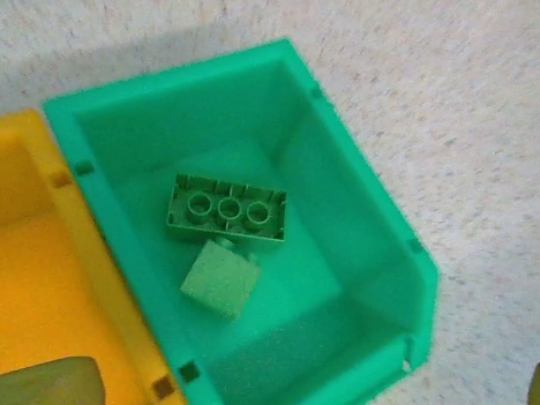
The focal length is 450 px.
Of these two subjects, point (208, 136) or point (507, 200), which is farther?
point (507, 200)

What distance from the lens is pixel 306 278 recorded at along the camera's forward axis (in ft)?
0.865

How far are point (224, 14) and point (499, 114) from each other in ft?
0.754

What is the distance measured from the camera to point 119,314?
16.5cm

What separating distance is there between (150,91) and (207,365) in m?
0.138

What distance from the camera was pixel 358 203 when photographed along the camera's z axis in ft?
0.714

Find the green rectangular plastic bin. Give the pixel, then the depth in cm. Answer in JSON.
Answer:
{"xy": [383, 232], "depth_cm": 20.9}

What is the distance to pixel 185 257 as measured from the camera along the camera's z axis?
25.3cm

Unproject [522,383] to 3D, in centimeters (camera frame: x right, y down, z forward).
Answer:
(16.1, 11.6, 26.9)

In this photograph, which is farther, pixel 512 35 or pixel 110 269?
pixel 512 35

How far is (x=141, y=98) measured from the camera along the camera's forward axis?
0.671ft

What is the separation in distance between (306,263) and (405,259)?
0.077 m

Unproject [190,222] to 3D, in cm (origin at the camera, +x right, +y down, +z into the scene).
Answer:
(-4.2, 1.1, 24.7)

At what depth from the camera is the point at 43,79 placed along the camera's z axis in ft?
0.927

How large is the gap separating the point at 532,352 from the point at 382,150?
6.66 inches

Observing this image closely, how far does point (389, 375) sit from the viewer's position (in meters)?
0.220

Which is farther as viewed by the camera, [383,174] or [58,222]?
[383,174]

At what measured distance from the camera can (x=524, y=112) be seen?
0.362 meters
